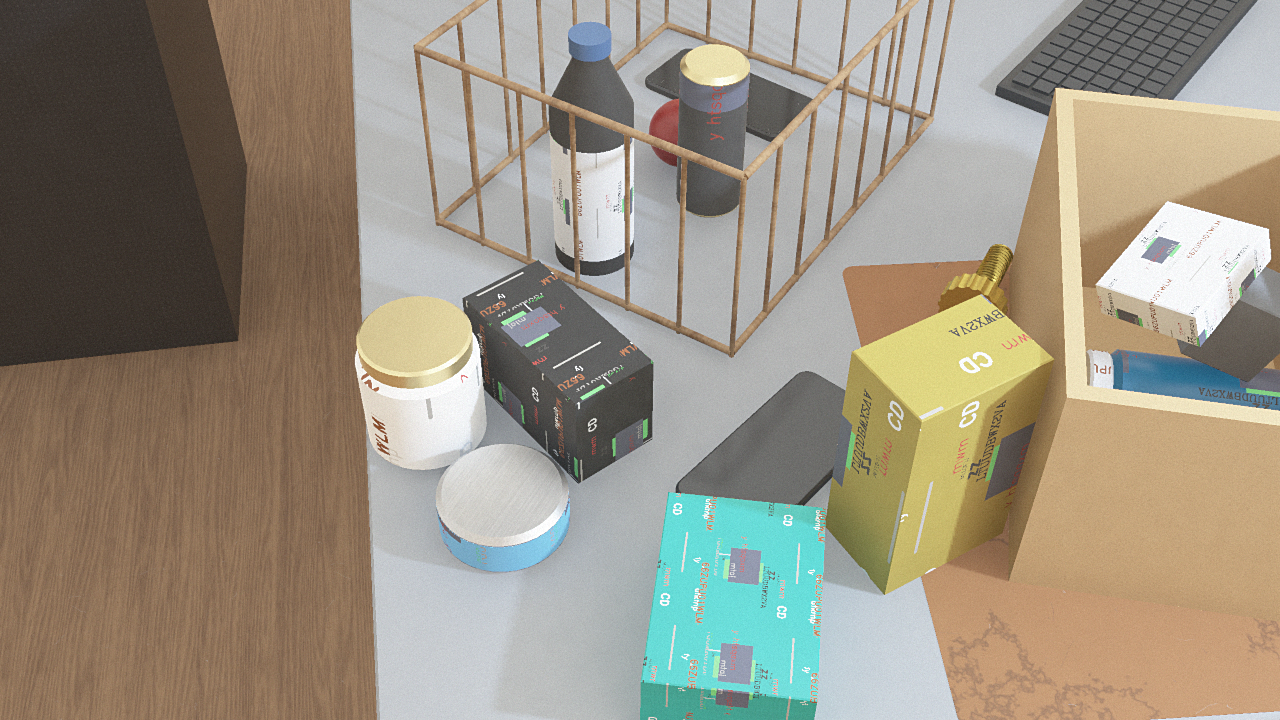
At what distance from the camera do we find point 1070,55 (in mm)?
1295

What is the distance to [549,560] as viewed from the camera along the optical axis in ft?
3.003

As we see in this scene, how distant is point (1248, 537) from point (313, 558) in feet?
4.323

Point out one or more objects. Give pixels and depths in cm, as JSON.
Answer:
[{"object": "box", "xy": [933, 440], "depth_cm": 80.2}]

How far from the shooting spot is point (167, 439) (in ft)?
6.653

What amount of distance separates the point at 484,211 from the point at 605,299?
147 millimetres

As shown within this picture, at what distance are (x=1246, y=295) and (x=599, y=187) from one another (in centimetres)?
44.4

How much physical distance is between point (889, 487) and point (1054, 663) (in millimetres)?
151

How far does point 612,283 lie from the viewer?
1.101 m

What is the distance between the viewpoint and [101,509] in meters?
1.938

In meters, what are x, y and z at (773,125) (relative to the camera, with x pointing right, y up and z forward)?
(0.115, 0.202, 1.232)

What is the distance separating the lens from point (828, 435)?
0.980 metres

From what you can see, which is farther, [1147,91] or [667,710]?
[1147,91]

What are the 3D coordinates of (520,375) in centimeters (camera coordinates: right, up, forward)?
(-8.0, -1.0, 95.4)

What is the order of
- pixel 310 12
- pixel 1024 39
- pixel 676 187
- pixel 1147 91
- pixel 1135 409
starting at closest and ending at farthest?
pixel 1135 409, pixel 676 187, pixel 1147 91, pixel 1024 39, pixel 310 12

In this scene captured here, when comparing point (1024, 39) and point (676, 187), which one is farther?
point (1024, 39)

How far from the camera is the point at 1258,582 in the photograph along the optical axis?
0.863 meters

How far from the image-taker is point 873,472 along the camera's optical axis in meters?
0.850
